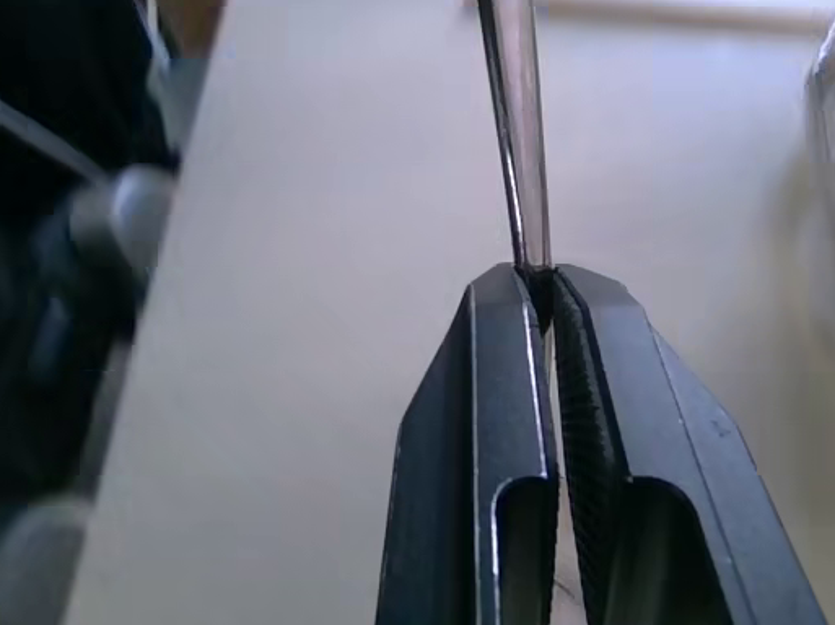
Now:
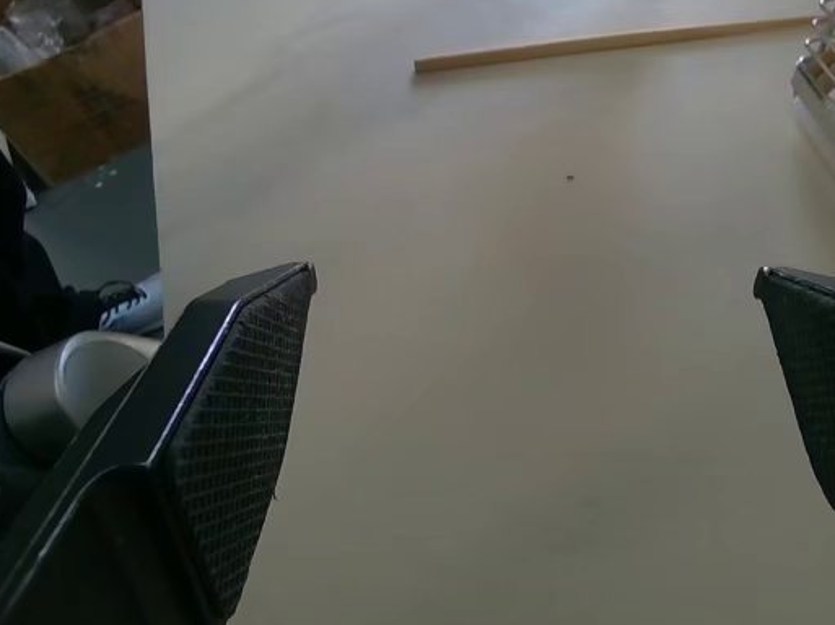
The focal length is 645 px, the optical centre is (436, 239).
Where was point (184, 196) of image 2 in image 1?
[228, 75]
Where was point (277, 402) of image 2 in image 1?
on the gripper
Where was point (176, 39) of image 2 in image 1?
out of view
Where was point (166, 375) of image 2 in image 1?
on the gripper
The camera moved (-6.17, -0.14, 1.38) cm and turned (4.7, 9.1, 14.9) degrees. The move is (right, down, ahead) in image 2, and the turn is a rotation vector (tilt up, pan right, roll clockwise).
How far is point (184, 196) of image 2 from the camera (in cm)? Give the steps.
Match in image 1: (228, 75)
Lens distortion: small
Corrected for the turn = (228, 75) rotated by (-4.7, -9.1, -14.9) degrees = (81, 196)
Parallax in x = 81 − 184 = -103 px
Pixels from centre = 81 − 436 = -355 px
Depth = (focal length × move right − pixels from centre × move ahead) / parallax = (645 × (-6.17) − (-355) × 1.38) / (-103) = (-3979.65 − (-489.9)) / (-103) = -3489.75 / (-103) = 33.9 cm
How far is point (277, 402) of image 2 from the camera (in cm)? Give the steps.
Match in image 1: it moves with the camera, so can't triangulate
Depth ≈ 8.4 cm
